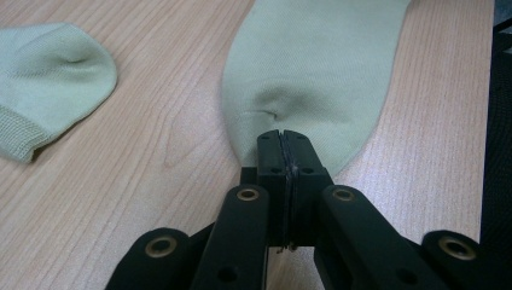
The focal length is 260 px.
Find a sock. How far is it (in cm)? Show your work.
Pixel: (308, 69)
Endpoints: (224, 74), (386, 88)
Size in the image = √((386 − 224)² + (88 − 74)²) = 163 px
True size ≈ 8.0 cm
Distance = focal length × true size / size in the image = 260 × 8.0 / 163 = 12.8 cm
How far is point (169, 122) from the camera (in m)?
0.12
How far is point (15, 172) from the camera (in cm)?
11.6
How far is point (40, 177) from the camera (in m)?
0.12
